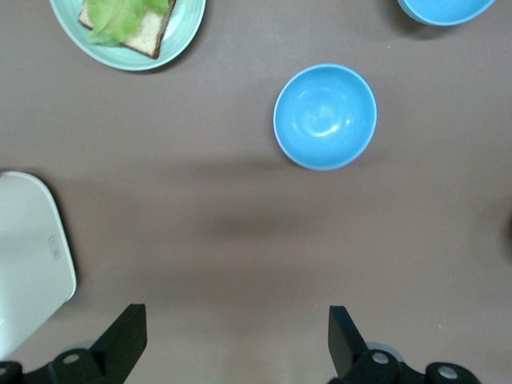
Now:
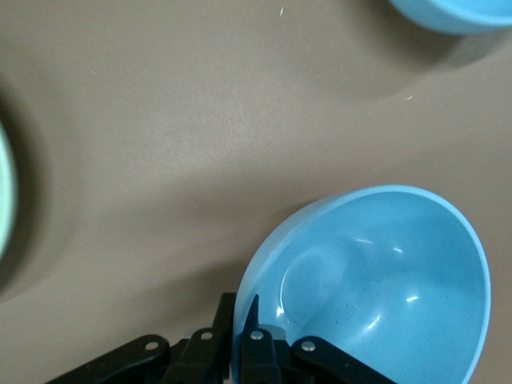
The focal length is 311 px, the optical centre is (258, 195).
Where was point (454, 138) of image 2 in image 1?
[402, 75]
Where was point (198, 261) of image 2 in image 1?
[262, 88]
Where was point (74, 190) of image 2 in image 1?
[219, 31]
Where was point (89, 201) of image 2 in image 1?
[224, 39]
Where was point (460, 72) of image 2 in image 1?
[418, 42]
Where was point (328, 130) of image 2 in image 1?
[344, 47]
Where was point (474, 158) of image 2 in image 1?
[407, 89]
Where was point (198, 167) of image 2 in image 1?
[278, 42]
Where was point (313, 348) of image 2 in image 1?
on the gripper
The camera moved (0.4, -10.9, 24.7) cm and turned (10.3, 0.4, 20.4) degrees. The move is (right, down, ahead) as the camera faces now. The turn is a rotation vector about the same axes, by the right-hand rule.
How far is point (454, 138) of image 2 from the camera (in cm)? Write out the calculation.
In image 1: (402, 75)
Lens distortion: small
With the camera's turn undone = (402, 75) rotated by (-10.3, -0.4, -20.4) degrees = (353, 96)
Parallax in x = 353 − 454 = -101 px
Pixels from centre = 353 − 258 = 95 px
Depth = (focal length × move right − pixels from centre × move ahead) / parallax = (311 × 0.4 − 95 × 24.7) / (-101) = (124.4 − 2346.5) / (-101) = -2222.1 / (-101) = 22.0 cm
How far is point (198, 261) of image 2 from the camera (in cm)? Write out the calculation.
In image 1: (262, 88)
Lens distortion: small
With the camera's turn undone = (262, 88) rotated by (-10.3, -0.4, -20.4) degrees = (233, 152)
Parallax in y = 152 − 261 = -109 px
Pixels from centre = 152 − 195 = -43 px
Depth = (focal length × move down − pixels from centre × move ahead) / parallax = (311 × (-10.9) − (-43) × 24.7) / (-109) = (-3389.9 − (-1062.1)) / (-109) = -2327.8 / (-109) = 21.4 cm
